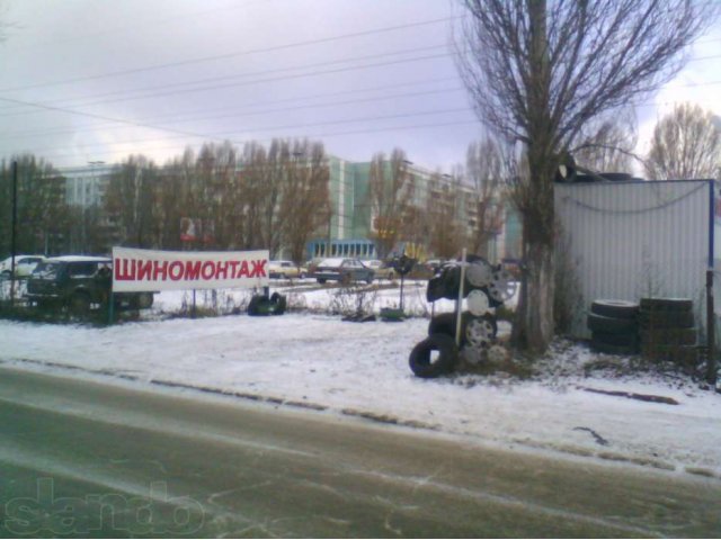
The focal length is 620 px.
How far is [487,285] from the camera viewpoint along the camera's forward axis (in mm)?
11164

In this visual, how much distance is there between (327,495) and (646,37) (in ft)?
33.5

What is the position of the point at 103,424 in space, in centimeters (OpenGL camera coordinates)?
(-324, -195, -782)

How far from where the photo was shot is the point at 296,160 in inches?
2028

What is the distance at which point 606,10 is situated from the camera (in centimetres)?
1134

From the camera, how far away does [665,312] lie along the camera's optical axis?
10.9 metres

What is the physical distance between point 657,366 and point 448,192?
166 ft

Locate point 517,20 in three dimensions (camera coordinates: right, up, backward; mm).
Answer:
(2933, 4657, -11602)

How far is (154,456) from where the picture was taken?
21.3 feet

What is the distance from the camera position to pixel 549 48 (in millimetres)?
11594

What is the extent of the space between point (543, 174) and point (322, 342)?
5.89 metres

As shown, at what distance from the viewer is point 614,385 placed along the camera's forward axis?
32.2 ft

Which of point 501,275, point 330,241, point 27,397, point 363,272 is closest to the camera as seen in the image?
point 27,397

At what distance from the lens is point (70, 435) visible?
722cm

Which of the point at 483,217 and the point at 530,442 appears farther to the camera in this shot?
the point at 483,217

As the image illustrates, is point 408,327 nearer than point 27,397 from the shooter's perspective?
No

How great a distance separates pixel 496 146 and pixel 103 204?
184 feet

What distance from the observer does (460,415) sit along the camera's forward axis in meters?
8.36

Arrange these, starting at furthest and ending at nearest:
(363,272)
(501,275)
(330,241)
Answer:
1. (330,241)
2. (363,272)
3. (501,275)

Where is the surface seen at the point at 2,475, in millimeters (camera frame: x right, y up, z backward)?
(-3286, -1889, -5711)

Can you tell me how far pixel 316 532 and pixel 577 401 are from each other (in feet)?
18.5

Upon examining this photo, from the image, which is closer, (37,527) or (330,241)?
(37,527)

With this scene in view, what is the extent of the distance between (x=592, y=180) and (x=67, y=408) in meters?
11.1
